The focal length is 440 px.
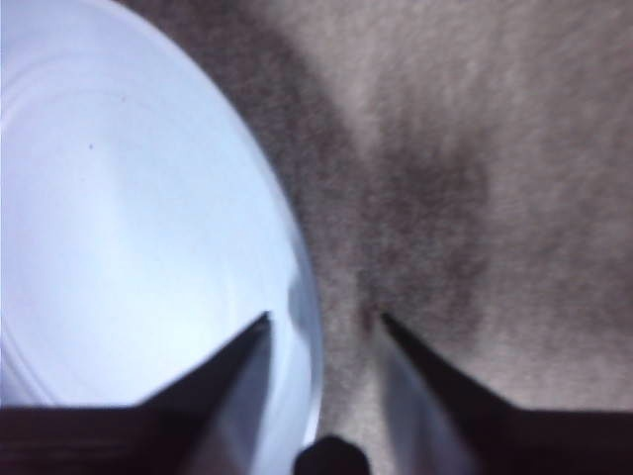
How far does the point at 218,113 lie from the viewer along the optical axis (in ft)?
0.452

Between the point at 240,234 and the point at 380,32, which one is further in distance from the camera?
the point at 240,234

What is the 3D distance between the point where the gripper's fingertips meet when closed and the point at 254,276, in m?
0.033

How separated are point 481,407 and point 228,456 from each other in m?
0.049

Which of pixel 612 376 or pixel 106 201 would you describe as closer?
pixel 612 376

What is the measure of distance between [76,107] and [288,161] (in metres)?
0.074

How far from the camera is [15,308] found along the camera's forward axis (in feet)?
0.588

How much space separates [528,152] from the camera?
0.111m

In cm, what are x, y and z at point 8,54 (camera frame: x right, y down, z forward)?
(-10.8, -6.2, 15.1)

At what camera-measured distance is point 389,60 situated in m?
0.120

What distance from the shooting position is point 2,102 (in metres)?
0.158

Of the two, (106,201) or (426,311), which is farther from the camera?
(106,201)

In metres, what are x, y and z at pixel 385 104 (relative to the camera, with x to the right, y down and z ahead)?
(0.017, -0.036, 0.123)

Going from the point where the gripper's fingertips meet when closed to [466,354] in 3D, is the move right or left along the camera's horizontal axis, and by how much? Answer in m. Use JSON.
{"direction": "right", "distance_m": 0.040}

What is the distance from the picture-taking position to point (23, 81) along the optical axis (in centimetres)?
15.2

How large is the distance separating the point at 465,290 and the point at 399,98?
0.184ft

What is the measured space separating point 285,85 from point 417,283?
71 mm

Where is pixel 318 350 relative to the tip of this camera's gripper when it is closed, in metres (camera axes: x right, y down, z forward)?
(-0.003, 0.008, 0.024)

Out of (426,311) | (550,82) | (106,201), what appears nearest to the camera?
(550,82)

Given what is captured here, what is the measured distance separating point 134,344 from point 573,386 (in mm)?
141

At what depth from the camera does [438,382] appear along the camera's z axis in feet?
0.293

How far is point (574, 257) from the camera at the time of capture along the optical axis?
11.2 centimetres

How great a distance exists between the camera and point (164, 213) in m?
0.147

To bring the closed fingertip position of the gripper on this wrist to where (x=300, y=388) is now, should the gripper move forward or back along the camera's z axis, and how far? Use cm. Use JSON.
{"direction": "forward", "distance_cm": 2.4}

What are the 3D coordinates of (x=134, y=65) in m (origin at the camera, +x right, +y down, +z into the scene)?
(-0.060, -0.053, 0.140)

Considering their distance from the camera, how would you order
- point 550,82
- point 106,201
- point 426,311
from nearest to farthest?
point 550,82 → point 426,311 → point 106,201

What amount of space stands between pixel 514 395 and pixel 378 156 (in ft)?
0.253
